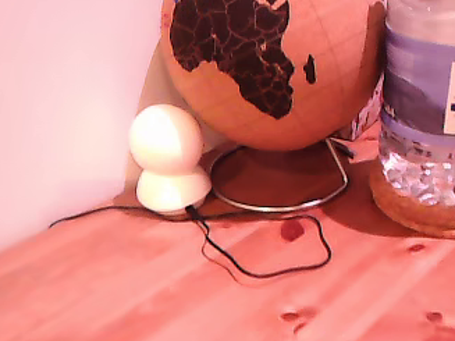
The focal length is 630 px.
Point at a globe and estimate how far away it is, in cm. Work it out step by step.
Location: (276, 25)
Edge pixels: (162, 21), (381, 39)
Span in the image = sqrt((381 - 162)^2 + (39 - 21)^2) = 220 px
Physical span ≈ 22.5 cm
Distance from the camera = focal length * physical span / span in the image = 630 * 22.5 / 220 = 64.4 cm
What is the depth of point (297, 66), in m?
0.608
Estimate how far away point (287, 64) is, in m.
0.607
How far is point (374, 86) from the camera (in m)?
0.681
